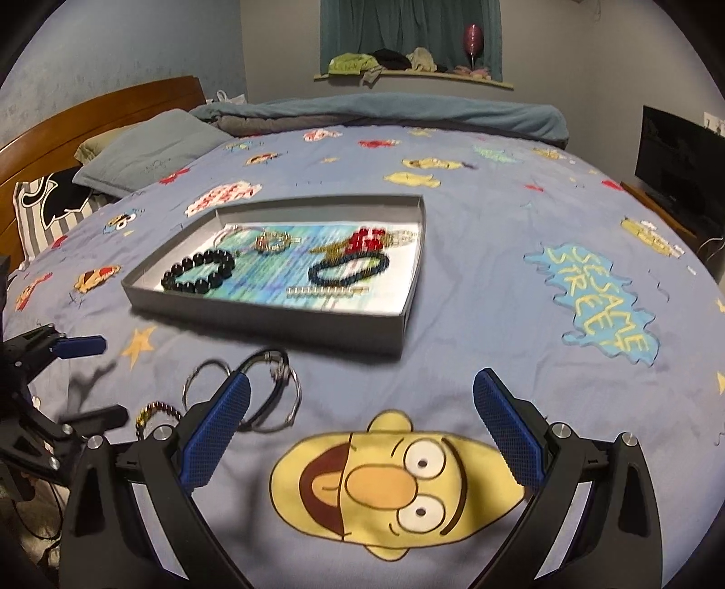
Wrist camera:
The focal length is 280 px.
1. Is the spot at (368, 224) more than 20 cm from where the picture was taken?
yes
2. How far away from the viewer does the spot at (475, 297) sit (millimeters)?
Roughly 206 mm from the viewpoint.
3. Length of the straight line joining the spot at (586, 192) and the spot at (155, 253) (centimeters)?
roughly 76.3 cm
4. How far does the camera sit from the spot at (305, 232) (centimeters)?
Depth: 31.8 cm.
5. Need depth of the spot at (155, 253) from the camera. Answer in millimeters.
Depth: 269 mm.
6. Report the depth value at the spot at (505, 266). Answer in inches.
Approximately 9.2 in.
